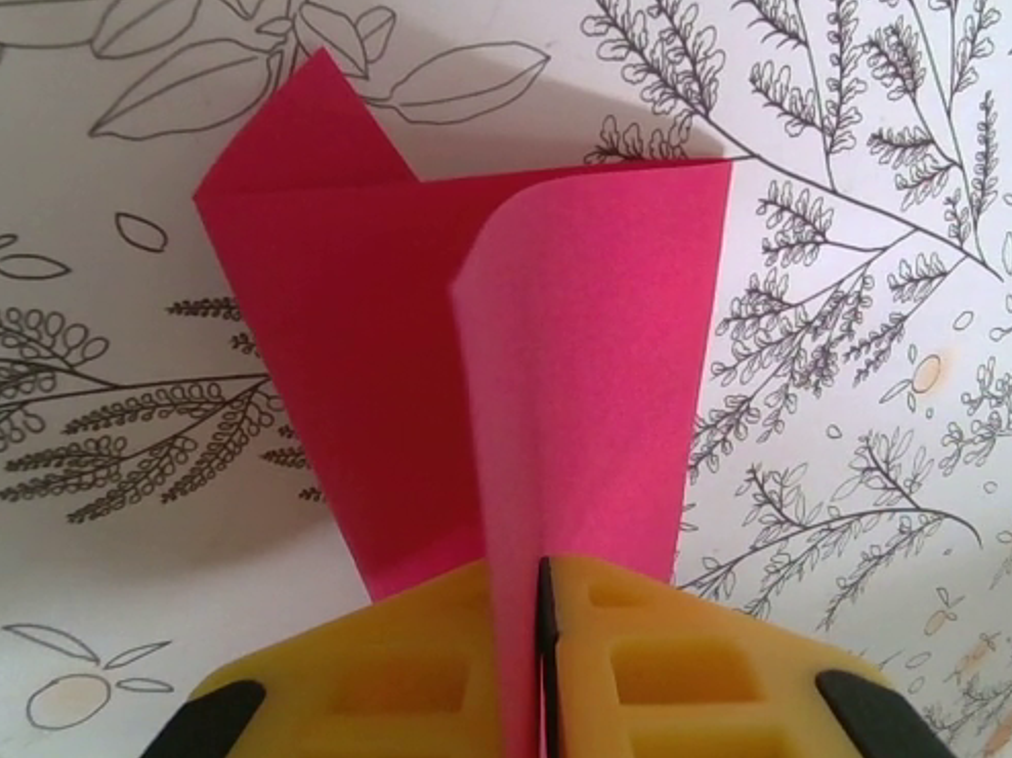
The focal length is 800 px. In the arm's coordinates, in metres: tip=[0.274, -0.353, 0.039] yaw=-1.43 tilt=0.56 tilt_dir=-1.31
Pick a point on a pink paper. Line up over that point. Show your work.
Pink paper: at (498, 416)
Where the gripper would land: (475, 517)
Offset right in the image ≈ 0.004 m
Offset up in the image ≈ 0.014 m
Image right, in the arm's axes = (cos(yaw), sin(yaw)) = (cos(-1.43), sin(-1.43)) = (0.140, -0.990)
Image up, in the arm's axes = (-sin(yaw), cos(yaw)) = (0.990, 0.140)
Move = offset right · image right + offset up · image up = 0.004 · (0.140, -0.990) + 0.014 · (0.990, 0.140) = (0.014, -0.002) m
Target = tip + move = (0.274, -0.353) + (0.014, -0.002) = (0.288, -0.355) m
Length of the move = √(0.014² + (-0.002)²) = 0.014 m
Lined up to begin with (within 0.02 m)? 0.014 < 0.02, so yes
